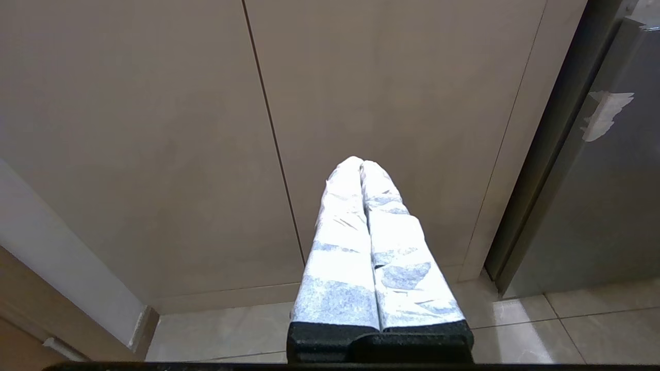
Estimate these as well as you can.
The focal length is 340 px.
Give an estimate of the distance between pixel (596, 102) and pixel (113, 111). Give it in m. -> It's about 0.835 meters.
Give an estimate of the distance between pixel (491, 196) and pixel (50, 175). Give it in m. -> It's about 0.958 meters.
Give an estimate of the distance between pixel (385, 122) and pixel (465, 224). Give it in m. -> It's about 0.390 meters.
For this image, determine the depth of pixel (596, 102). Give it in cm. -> Estimated at 56.1 centimeters.
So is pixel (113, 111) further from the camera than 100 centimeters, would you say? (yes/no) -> no
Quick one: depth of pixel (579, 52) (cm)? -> 57.8 centimeters from the camera.
